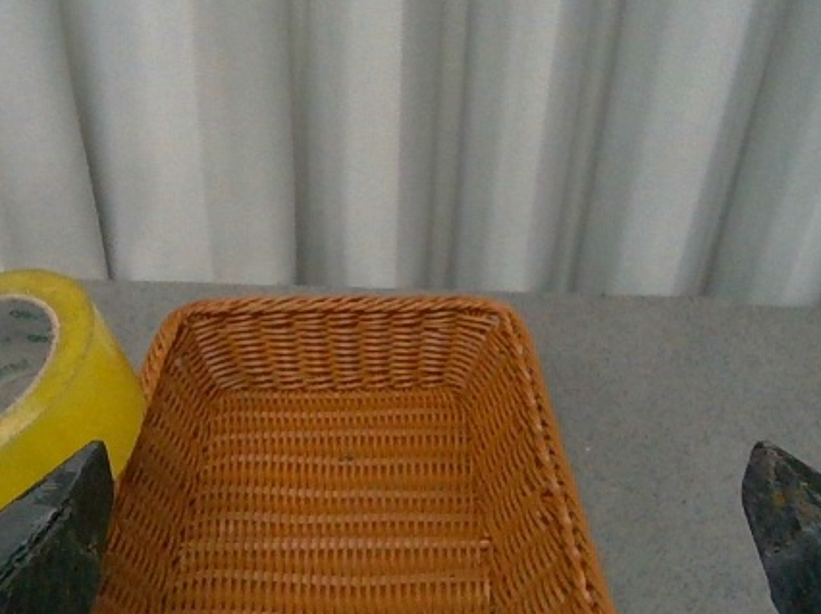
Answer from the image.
Q1. Were the photo reflected across its vertical midline, where would the tape end up, right or left?
A1. right

Q2. If an object at the centre and the tape were listed from left to right, would the tape be listed after or before the centre object?
A2. before

